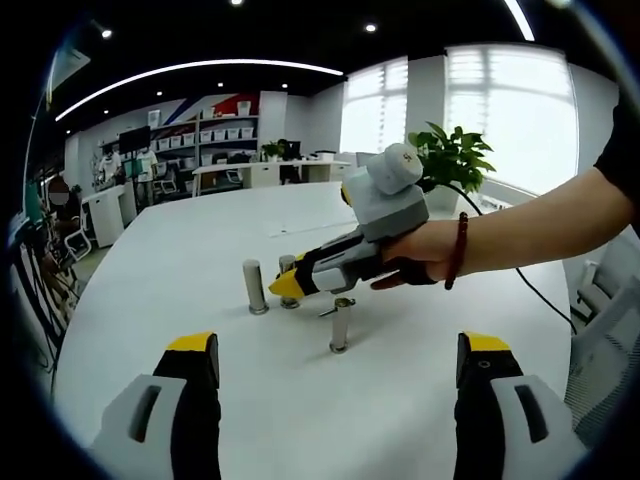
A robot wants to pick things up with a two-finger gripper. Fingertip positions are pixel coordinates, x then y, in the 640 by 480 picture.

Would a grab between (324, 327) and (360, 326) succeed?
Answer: Yes

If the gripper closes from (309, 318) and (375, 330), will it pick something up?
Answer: Yes

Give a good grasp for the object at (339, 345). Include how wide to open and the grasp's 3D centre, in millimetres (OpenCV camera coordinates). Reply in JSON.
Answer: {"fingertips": [[324, 313], [358, 339]], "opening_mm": 45, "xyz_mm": [7, 76, 185]}

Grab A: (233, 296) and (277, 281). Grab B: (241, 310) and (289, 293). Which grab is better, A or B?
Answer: A

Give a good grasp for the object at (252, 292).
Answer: [[237, 289], [271, 283]]

